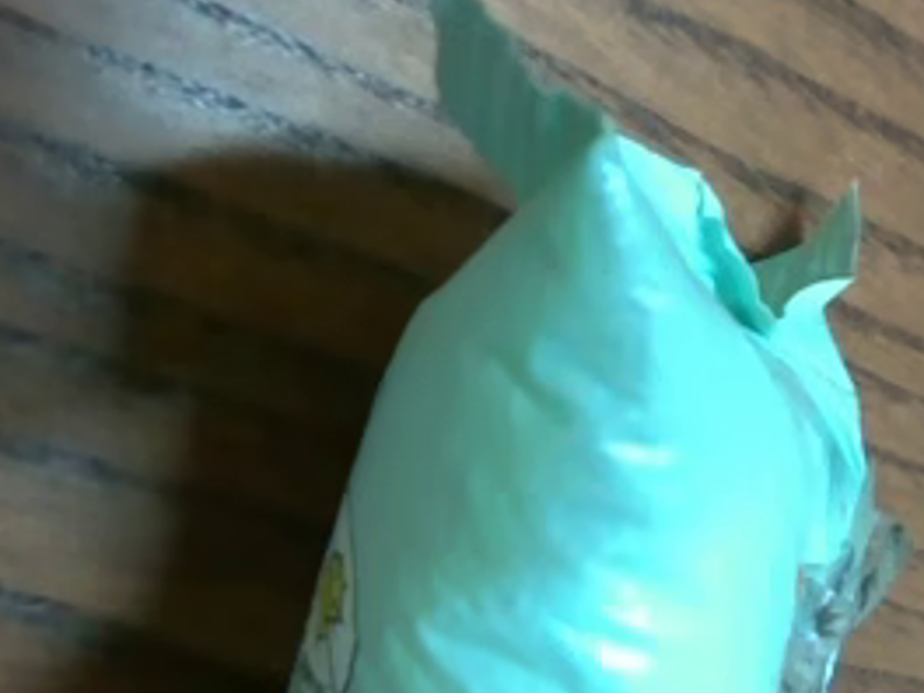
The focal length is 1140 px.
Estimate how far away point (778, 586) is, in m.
0.067
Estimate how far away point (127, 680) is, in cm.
9.5
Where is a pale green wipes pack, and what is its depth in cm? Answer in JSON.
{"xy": [603, 523], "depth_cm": 6.1}
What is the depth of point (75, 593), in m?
0.092
